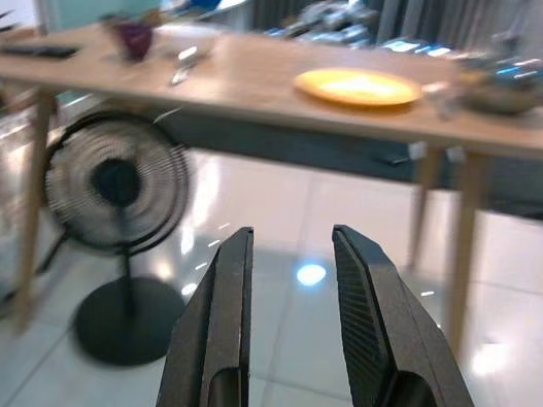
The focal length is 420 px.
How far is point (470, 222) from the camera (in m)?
0.741
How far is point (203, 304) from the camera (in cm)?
7.9
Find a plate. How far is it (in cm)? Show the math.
Pixel: (358, 88)
Opposite edges: (296, 78), (418, 98)
Span in pixels = sqrt((418 - 296)^2 + (98 - 78)^2) = 124 px
Physical span ≈ 20.6 cm
Depth = focal length * physical span / span in pixels = 420 * 20.6 / 124 = 69.8 cm
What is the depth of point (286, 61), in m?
0.859
